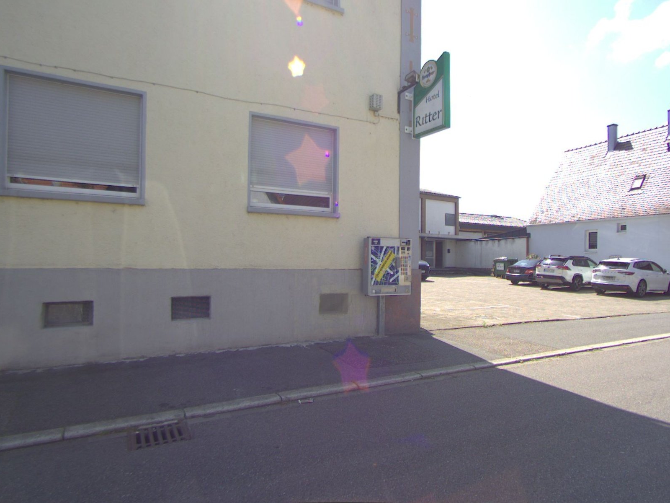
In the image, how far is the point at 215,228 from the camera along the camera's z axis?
6.62 m

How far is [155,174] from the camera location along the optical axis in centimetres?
623

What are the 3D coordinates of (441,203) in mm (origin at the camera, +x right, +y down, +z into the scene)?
(8674, -3717, 33410)

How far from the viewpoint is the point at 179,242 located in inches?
252

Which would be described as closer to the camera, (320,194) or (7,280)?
(7,280)

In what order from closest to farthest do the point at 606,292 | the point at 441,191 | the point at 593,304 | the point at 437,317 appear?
1. the point at 437,317
2. the point at 593,304
3. the point at 606,292
4. the point at 441,191

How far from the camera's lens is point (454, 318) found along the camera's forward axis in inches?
384

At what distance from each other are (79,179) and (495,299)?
1236 centimetres

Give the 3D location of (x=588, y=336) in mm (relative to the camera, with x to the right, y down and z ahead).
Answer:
(5023, 1622, 8024)

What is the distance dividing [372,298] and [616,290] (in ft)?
52.1

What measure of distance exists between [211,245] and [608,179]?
2610 cm

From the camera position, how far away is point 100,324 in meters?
5.84

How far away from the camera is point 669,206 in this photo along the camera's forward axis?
20.0 meters

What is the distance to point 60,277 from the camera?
5.62 meters

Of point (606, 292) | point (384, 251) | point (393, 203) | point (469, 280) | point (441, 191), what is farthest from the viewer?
point (441, 191)

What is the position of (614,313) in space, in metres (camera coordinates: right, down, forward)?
(7.84, 1.68, 11.32)

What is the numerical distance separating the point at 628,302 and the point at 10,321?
1691 centimetres

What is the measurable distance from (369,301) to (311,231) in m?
1.73

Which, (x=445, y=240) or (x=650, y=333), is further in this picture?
(x=445, y=240)

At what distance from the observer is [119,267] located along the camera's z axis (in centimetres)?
598

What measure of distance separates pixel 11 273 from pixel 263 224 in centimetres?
341

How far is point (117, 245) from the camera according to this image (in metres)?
6.00

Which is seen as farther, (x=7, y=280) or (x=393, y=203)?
(x=393, y=203)
